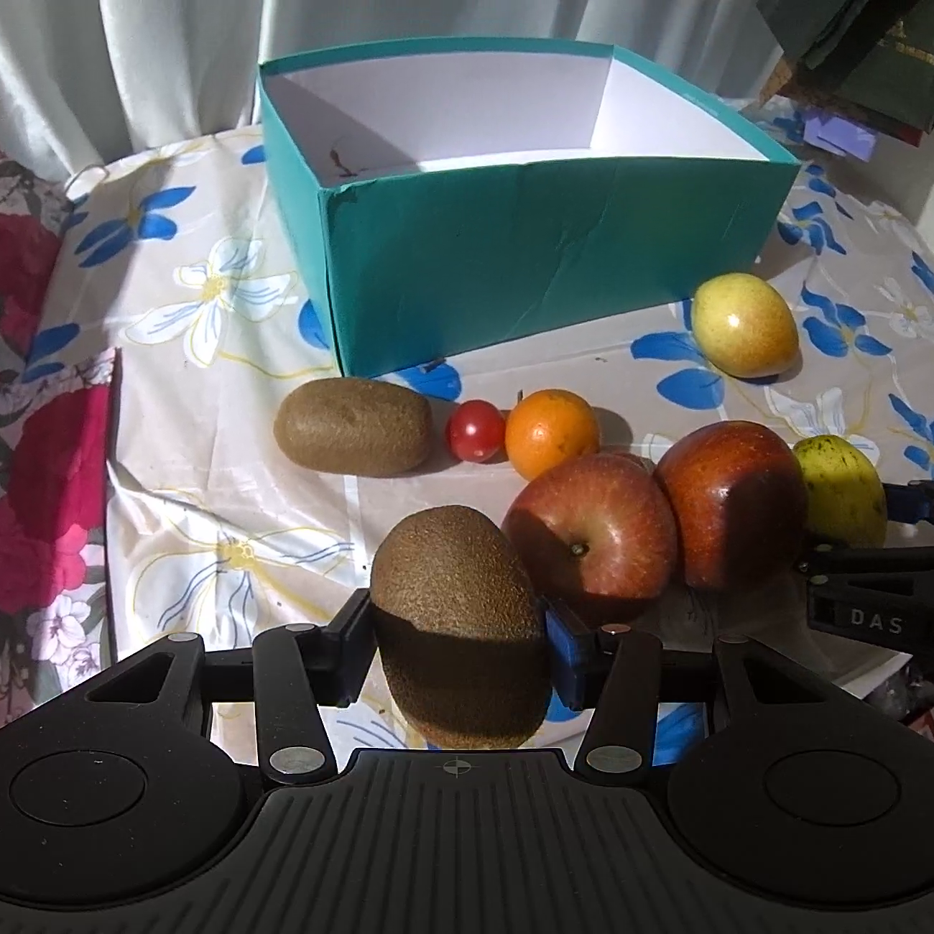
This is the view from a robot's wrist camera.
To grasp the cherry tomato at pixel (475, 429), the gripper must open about 25 millimeters.
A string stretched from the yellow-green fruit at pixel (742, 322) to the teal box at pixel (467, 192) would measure 160 millimeters.
